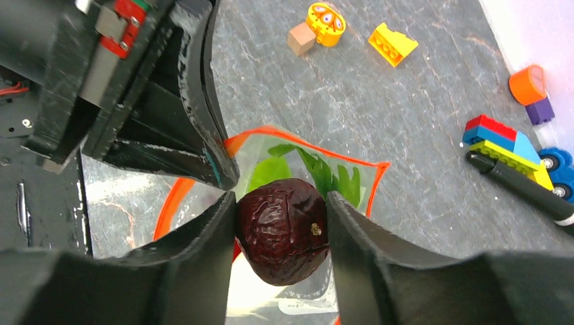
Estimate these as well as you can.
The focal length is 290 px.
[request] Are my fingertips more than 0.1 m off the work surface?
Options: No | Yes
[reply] Yes
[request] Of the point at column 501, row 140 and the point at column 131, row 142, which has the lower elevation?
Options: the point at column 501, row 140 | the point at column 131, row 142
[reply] the point at column 501, row 140
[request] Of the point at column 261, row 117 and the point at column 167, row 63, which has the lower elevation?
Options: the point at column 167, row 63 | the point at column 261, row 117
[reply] the point at column 261, row 117
